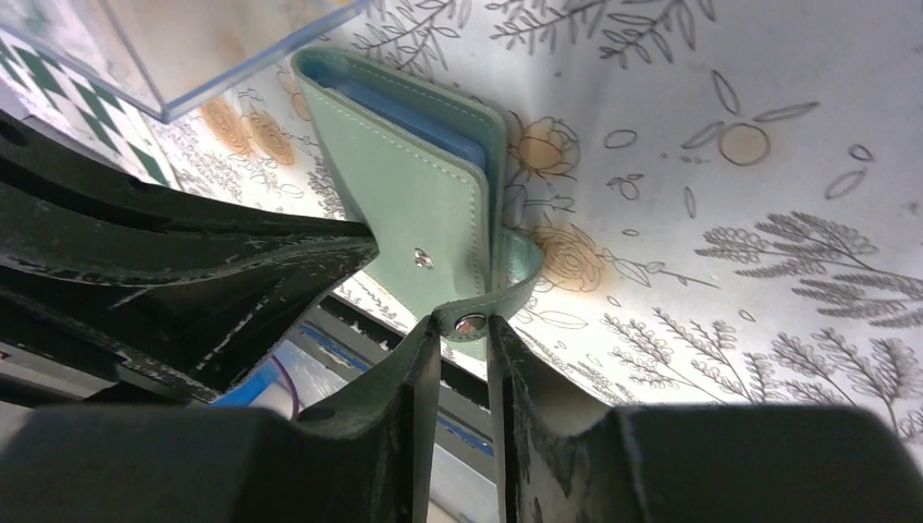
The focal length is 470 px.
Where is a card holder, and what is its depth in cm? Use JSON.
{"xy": [456, 266], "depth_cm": 15.1}
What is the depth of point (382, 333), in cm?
30.8
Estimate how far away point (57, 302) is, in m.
0.107
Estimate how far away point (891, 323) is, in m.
0.099
